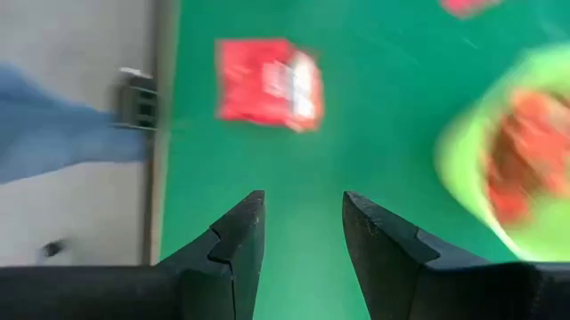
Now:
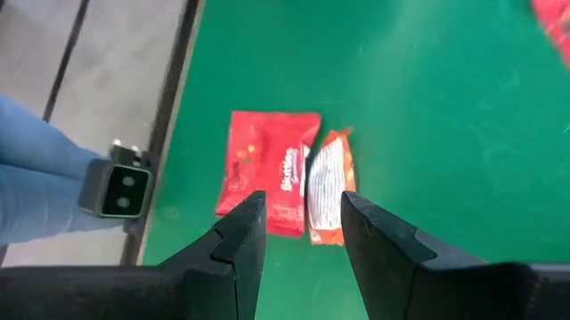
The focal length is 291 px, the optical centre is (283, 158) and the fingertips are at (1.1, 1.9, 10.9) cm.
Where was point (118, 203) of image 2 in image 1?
[142, 118]
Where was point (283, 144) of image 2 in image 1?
[263, 62]
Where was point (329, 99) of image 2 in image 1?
[292, 27]
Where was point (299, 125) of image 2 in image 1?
[274, 49]
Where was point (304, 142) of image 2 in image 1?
[279, 60]
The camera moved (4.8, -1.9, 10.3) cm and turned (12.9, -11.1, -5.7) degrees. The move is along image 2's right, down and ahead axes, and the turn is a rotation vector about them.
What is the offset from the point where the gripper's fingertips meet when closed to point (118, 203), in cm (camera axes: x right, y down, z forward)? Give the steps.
In image 1: (142, 118)
Lens distortion: small
Corrected for the turn = (142, 118) rotated by (-12.9, 11.1, 5.7) degrees = (209, 174)
Parallax in x = 209 − 118 = 91 px
Pixels from centre = 209 − 283 = -74 px
Depth = (focal length × move right − pixels from centre × move ahead) ÷ parallax = (291 × 4.8 − (-74) × 10.3) ÷ 91 = (1396.8 − (-762.2)) ÷ 91 = 2159 ÷ 91 = 23.7 cm
Right of the camera ≈ -13.6 cm
Down from the camera ≈ 3.7 cm
Offset = (right, down, depth) − fingertips = (-13.6, 3.7, 23.7) − (1.1, 1.9, 10.9) = (-14.7, 1.8, 12.8) cm
If I closed now, would that point be between the fingertips? no
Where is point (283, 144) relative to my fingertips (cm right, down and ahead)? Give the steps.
In image 1: (263, 62)
Lens distortion: small
Corrected for the turn = (263, 62) rotated by (-12.9, 11.1, 5.7) degrees = (325, 132)
Parallax in x = 325 − 283 = 42 px
Pixels from centre = 325 − 283 = 42 px
Depth = (focal length × move right − pixels from centre × move ahead) ÷ parallax = (291 × 4.8 − 42 × 10.3) ÷ 42 = (1396.8 − 432.6) ÷ 42 = 964.2 ÷ 42 = 23.0 cm
Right of the camera = (x − centre x) × depth ÷ focal length = (283 − 283) × 23.0 ÷ 291 = 0.0 cm
Down from the camera = (y − centre y) × depth ÷ focal length = (144 − 158) × 23.0 ÷ 291 = -1.1 cm
Offset = (right, down, depth) − fingertips = (0.0, -1.1, 23.0) − (1.1, 1.9, 10.9) = (-1.1, -3.0, 12.1) cm
If I closed now, would that point be between the fingertips? no
